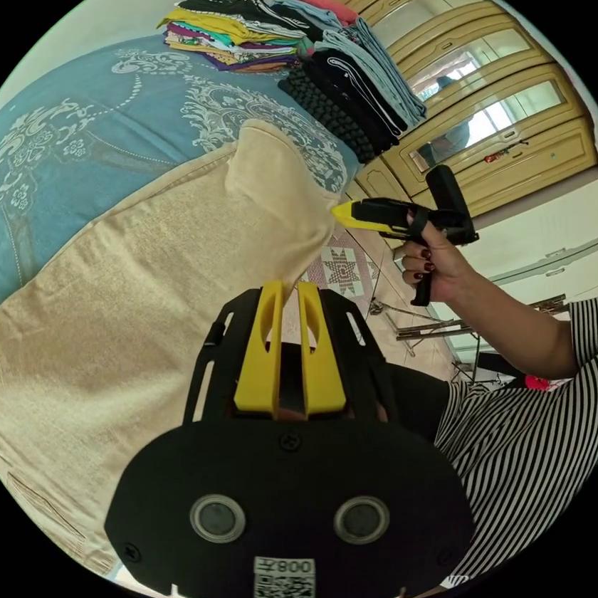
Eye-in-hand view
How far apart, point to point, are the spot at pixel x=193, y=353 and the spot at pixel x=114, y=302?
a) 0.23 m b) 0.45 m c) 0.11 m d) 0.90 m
c)

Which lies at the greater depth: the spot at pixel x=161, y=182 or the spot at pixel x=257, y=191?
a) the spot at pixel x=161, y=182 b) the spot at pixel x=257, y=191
b)

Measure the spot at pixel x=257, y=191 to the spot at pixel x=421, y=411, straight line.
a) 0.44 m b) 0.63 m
a)

